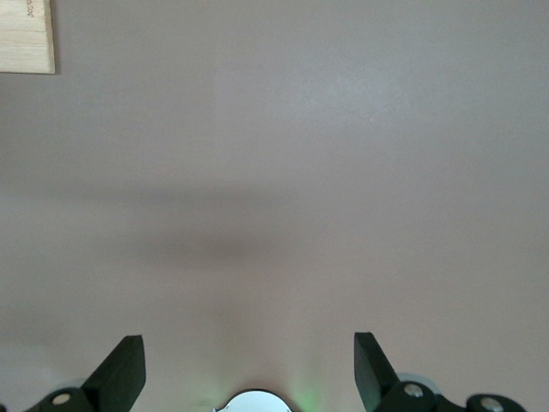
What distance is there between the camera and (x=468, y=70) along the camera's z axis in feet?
1.914

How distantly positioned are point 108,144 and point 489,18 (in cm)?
67.1

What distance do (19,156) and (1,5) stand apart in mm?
248

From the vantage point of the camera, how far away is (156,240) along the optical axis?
665 mm

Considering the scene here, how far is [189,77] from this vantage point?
1.982ft

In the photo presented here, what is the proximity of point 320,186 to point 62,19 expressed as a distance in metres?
0.518

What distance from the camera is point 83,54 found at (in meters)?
0.603

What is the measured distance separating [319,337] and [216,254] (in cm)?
26.0

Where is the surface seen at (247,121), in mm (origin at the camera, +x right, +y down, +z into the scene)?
(-46, -145, 615)

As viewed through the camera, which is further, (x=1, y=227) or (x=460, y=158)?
(x=1, y=227)

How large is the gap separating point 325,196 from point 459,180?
0.772 ft

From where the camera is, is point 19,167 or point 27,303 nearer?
point 19,167

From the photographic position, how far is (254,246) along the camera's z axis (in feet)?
2.163

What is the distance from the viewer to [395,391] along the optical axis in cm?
10.6

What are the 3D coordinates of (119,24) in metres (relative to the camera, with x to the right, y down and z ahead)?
(-0.260, -0.303, 0.592)

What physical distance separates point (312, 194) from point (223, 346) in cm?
35.1

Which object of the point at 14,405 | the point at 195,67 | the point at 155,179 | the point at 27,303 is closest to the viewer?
the point at 195,67

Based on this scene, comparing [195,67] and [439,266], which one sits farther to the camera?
[439,266]

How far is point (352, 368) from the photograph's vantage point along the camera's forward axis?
2.305 ft

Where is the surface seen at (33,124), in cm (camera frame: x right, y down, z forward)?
(-43.0, -14.5, 63.0)

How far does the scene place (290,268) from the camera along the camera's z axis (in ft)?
2.183

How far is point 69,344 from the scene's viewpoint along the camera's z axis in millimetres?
717

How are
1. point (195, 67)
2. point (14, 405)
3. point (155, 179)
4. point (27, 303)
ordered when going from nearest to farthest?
1. point (195, 67)
2. point (155, 179)
3. point (27, 303)
4. point (14, 405)
